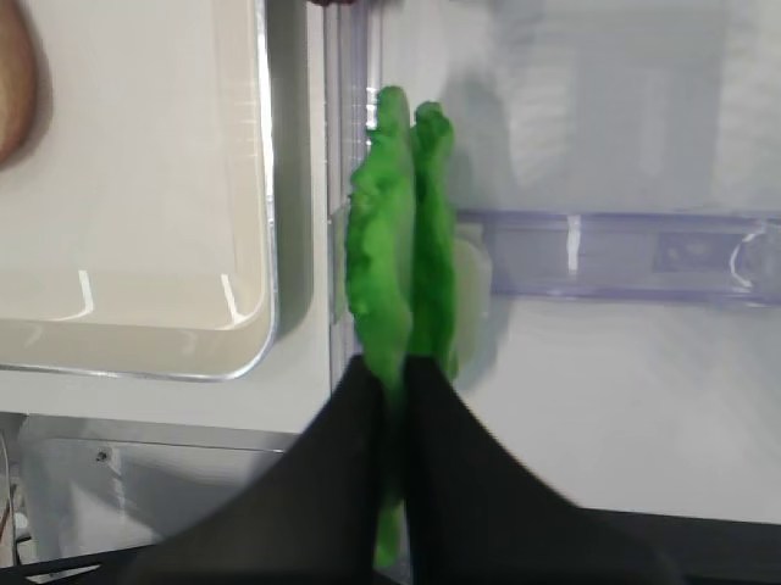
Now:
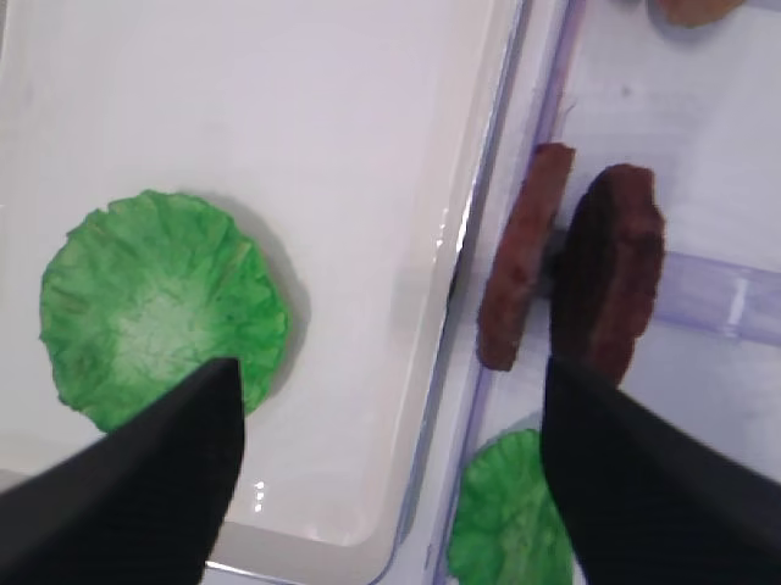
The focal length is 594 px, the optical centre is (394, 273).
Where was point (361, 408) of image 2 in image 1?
[206, 153]
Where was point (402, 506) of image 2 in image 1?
[271, 263]
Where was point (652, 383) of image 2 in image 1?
[590, 32]
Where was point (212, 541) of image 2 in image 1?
on the gripper
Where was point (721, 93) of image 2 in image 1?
out of view
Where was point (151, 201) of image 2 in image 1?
out of view
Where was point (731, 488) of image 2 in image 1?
on the gripper
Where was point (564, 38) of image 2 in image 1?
out of view
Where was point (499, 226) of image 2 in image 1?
out of view
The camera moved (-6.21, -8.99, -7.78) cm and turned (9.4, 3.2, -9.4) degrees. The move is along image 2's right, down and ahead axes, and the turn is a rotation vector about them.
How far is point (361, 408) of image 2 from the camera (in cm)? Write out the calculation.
Match in image 1: (206, 153)
Lens distortion: small
Corrected for the turn = (206, 153) rotated by (-9.4, -3.2, 9.4) degrees = (188, 219)
Parallax in y = 219 - 408 = -189 px
Pixels from centre = 219 - 273 = -54 px
Depth = (focal length * move down - pixels from centre * move ahead) / parallax = (594 * (-8.99) - (-54) * (-7.78)) / (-189) = (-5340.06 - 420.12) / (-189) = -5760.18 / (-189) = 30.5 cm
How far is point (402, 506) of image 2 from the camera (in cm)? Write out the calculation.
Match in image 1: (271, 263)
Lens distortion: small
Corrected for the turn = (271, 263) rotated by (-9.4, -3.2, 9.4) degrees = (230, 338)
Parallax in x = 230 - 402 = -172 px
Pixels from centre = 230 - 394 = -164 px
Depth = (focal length * move right - pixels from centre * move ahead) / parallax = (594 * (-6.21) - (-164) * (-7.78)) / (-172) = (-3688.74 - 1275.92) / (-172) = -4964.66 / (-172) = 28.9 cm
